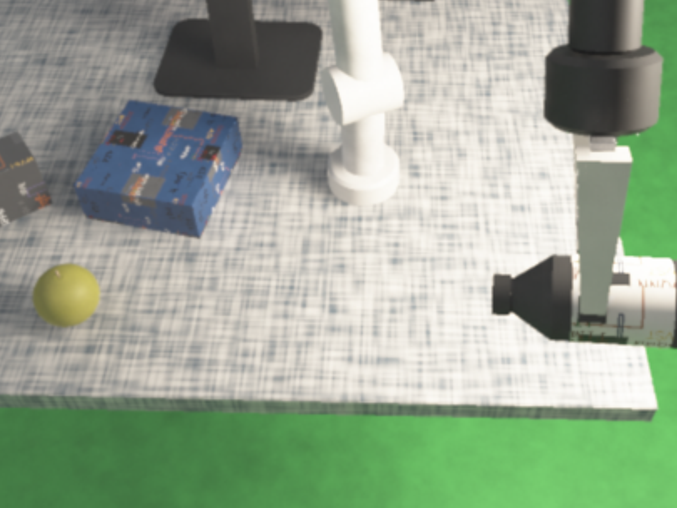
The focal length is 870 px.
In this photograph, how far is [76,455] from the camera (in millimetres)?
1679

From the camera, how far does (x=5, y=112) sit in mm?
1164

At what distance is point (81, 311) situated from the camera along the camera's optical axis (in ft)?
2.990

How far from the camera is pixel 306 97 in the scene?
1160mm

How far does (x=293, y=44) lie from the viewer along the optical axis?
1.223 m

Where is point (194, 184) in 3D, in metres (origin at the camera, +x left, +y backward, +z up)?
(0.162, -0.990, 0.079)

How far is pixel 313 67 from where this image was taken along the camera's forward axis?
1189mm

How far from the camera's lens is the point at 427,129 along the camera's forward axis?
111.8 cm

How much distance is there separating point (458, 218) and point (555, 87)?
48.7 centimetres

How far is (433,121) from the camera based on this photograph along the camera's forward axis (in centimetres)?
112.8

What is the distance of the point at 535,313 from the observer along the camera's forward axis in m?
0.600

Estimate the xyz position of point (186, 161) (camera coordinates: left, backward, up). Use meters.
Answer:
(0.176, -1.014, 0.108)

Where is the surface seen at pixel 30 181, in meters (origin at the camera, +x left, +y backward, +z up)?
(0.354, -1.016, 0.085)
